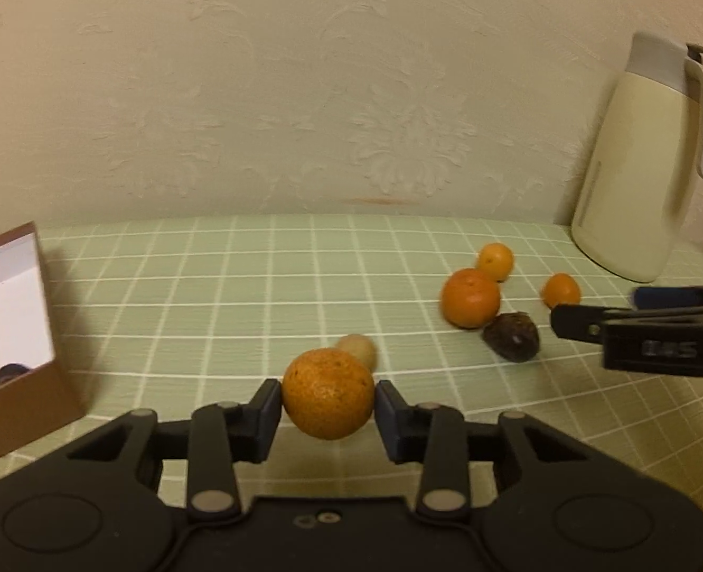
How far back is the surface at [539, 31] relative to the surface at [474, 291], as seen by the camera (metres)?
0.069 m
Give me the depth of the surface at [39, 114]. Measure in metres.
0.290 m
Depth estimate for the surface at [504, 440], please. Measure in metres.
0.085 m
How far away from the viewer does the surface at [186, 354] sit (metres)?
0.229 m
